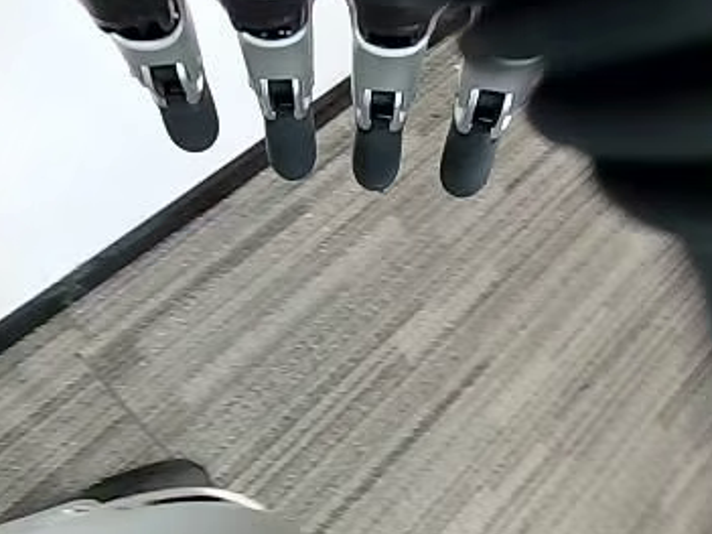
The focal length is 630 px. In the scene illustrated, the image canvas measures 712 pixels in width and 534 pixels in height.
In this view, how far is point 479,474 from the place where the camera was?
69.7cm

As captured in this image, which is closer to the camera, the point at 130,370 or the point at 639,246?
the point at 130,370

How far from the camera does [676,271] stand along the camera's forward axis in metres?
0.88

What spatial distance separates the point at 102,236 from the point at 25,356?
0.13 metres

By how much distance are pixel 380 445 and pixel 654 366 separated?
0.40m

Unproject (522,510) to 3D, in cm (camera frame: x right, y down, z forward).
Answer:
(18.9, 27.7, 70.5)

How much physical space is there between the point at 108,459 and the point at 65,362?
98 millimetres

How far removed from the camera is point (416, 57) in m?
0.14

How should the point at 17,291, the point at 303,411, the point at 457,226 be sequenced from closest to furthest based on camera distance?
1. the point at 17,291
2. the point at 303,411
3. the point at 457,226

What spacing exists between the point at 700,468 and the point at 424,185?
514 mm

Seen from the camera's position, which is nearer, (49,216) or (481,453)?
(49,216)

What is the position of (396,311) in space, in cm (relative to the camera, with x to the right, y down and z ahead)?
(4.5, 5.1, 70.8)

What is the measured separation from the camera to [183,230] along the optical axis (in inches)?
25.29

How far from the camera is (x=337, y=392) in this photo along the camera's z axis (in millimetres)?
658

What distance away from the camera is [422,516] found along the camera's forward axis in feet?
2.16

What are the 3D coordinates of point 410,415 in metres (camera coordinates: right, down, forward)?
(0.060, 0.163, 0.683)

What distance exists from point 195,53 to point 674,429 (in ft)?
2.79

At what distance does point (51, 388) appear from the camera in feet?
1.84

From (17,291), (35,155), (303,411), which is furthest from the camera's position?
(303,411)

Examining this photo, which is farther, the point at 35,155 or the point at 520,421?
the point at 520,421

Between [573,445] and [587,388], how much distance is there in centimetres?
7.3

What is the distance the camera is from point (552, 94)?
0.07 meters

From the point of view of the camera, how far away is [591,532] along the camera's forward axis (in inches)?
28.89
